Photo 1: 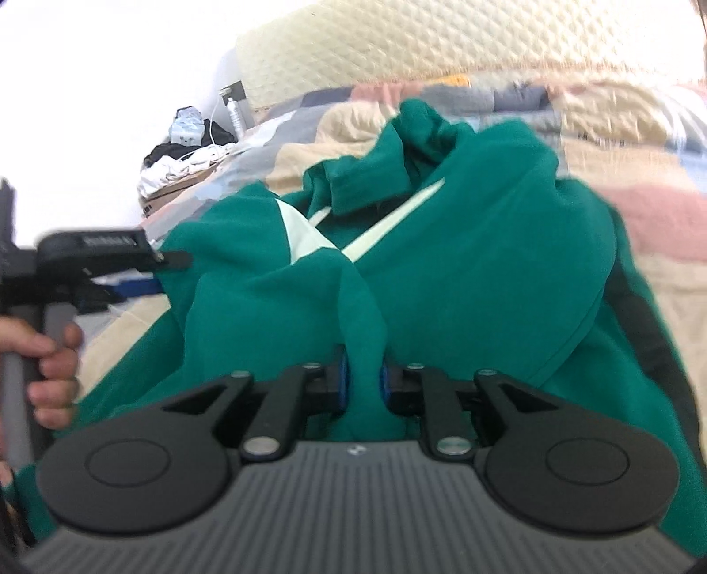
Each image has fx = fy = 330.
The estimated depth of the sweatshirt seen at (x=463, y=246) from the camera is 0.23 m.
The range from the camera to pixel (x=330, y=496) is 0.04 m.
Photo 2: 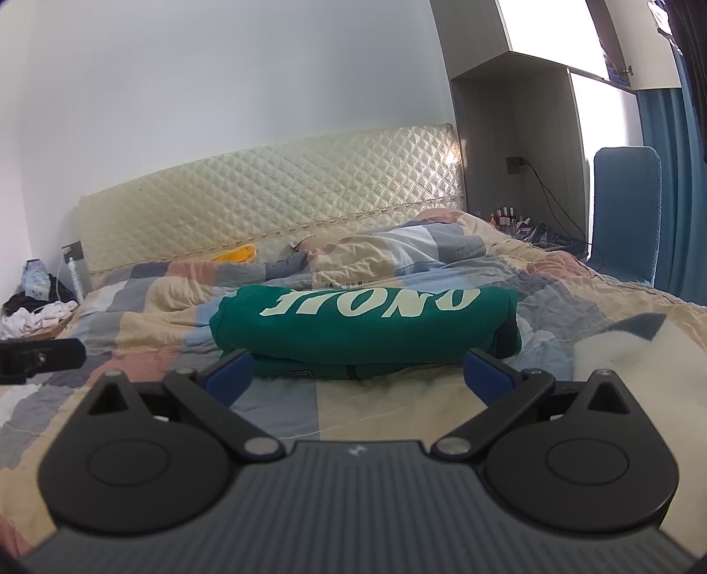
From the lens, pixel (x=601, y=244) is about 1.13 m away.
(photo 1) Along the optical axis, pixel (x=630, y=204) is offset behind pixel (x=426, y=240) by 0.04 m.
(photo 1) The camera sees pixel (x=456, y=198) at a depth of 0.27 m.
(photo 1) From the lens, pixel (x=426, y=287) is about 0.22 m away.
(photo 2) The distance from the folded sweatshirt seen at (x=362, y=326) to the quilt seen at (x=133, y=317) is 0.69 m.
